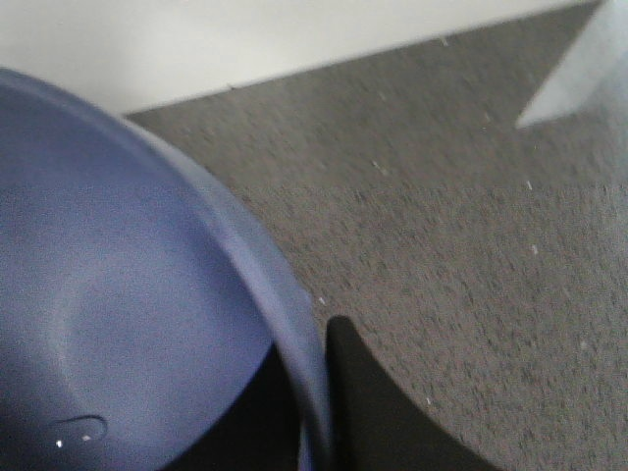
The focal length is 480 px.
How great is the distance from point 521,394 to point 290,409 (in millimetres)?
304

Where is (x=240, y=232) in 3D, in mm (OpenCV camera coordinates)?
(-16, 1, 102)

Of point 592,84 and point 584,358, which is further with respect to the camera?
point 592,84

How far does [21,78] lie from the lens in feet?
0.410

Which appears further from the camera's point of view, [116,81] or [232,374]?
[116,81]

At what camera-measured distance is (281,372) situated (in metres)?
0.088

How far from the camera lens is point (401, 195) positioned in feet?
1.263

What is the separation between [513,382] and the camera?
1.096 ft

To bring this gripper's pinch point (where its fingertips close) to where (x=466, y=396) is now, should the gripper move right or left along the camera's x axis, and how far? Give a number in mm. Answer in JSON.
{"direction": "right", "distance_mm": 101}

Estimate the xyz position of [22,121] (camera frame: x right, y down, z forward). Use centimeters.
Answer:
(-8.4, -2.9, 13.7)

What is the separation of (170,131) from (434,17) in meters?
0.259

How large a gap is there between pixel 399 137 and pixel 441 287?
13.0 centimetres

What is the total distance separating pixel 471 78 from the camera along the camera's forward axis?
419mm

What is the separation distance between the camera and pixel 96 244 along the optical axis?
0.152 m

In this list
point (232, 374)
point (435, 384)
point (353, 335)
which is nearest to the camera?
point (353, 335)

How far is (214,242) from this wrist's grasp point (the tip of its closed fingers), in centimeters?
4.6

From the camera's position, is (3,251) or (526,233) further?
(526,233)

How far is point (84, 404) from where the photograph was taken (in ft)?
0.502

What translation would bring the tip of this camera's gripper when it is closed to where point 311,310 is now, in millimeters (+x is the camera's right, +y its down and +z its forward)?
(-5, 32, 239)

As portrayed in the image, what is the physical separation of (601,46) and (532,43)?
0.060 meters

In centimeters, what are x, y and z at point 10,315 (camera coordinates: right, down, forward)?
(-10.1, 3.0, 15.9)

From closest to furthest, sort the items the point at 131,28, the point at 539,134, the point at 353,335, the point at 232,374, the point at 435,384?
the point at 353,335
the point at 232,374
the point at 435,384
the point at 131,28
the point at 539,134

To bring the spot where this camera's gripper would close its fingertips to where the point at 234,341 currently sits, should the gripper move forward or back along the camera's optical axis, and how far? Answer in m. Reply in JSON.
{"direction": "forward", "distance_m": 0.024}

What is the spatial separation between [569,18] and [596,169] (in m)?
0.152

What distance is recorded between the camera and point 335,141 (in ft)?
1.321

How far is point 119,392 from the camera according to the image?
152mm

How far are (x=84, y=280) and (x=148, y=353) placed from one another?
32mm
